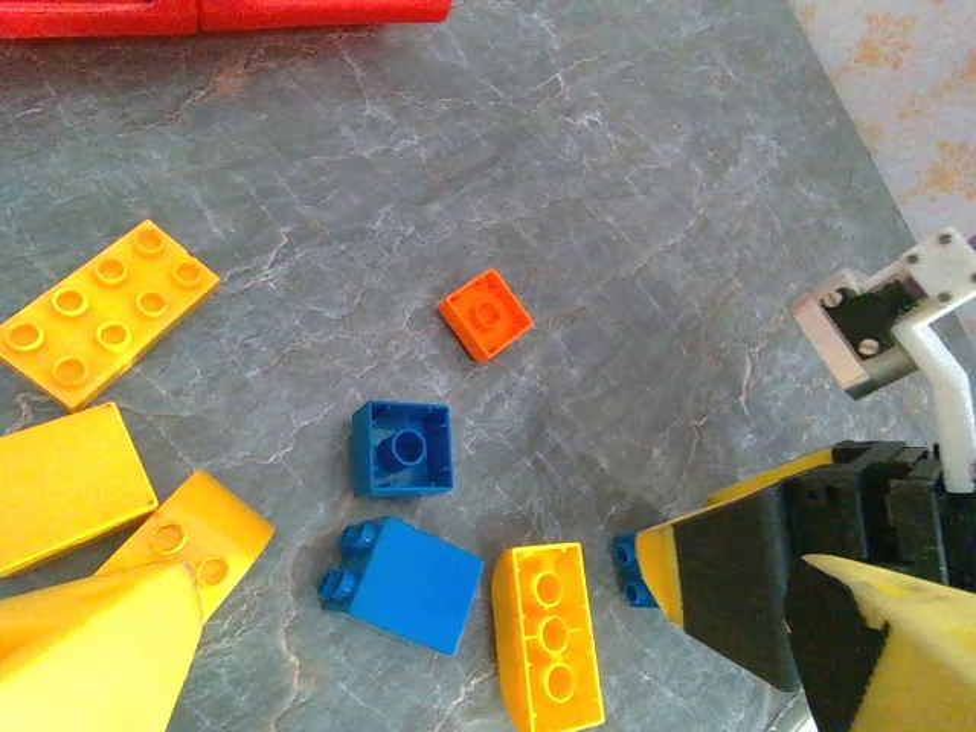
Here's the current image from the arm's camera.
To bring the camera into contact with one of the yellow brick located at (80, 336) or the orange square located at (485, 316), which needs less travel? -> the yellow brick
To set a cup down as far from the yellow brick located at (80, 336) as possible, which side of the image should it go on, right or left? -> right
A tray lid slides in from the camera's right side. Which is hidden last: the yellow brick located at (80, 336) or the orange square? -> the yellow brick
If a cord tied at the lens exactly reached the orange square, would it be too short for the yellow brick located at (80, 336)? -> no
